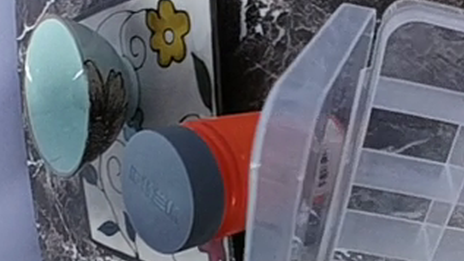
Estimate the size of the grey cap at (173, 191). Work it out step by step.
Physical size ~ 4.7 cm
Edge pixels: (166, 128), (180, 249)
Size in the image = sqrt((180 - 166)**2 + (249 - 128)**2) = 122 px
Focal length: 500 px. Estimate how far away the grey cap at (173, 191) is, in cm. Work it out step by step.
Distance = focal length * physical size / size in the image = 500 * 4.7 / 122 = 19.3 cm
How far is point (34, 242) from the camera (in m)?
0.678
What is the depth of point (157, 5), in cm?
33.1
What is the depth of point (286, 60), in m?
0.278
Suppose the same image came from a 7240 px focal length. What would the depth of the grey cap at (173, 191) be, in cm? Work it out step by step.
Distance = focal length * physical size / size in the image = 7240 * 4.7 / 122 = 278.9 cm
